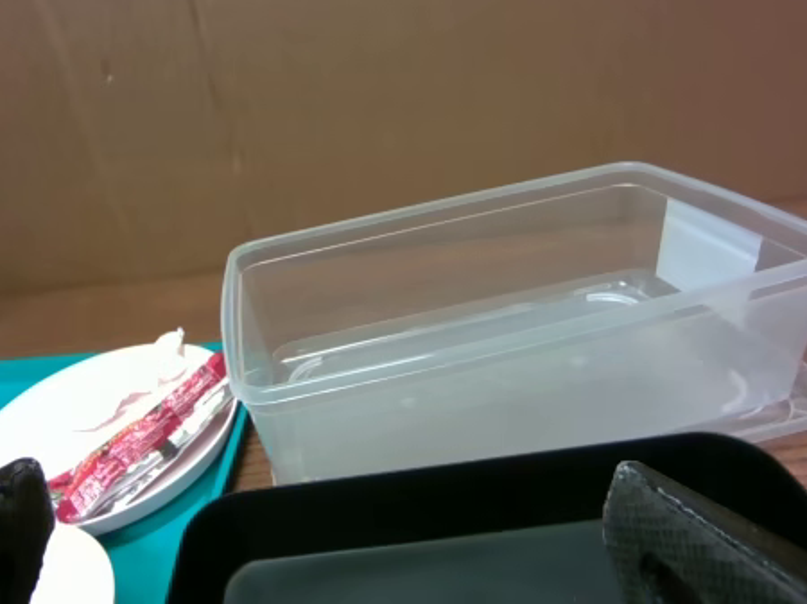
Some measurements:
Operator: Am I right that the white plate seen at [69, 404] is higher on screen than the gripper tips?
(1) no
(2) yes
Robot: 2
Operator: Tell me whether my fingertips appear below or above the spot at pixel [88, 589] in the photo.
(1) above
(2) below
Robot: 1
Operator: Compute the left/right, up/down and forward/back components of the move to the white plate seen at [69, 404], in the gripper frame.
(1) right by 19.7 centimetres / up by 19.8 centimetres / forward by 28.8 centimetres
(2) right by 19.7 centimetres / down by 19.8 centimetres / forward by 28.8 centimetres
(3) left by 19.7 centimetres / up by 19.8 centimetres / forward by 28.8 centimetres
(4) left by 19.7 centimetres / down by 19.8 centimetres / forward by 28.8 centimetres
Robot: 4
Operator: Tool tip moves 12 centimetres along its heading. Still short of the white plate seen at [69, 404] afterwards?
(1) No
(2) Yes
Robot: 2
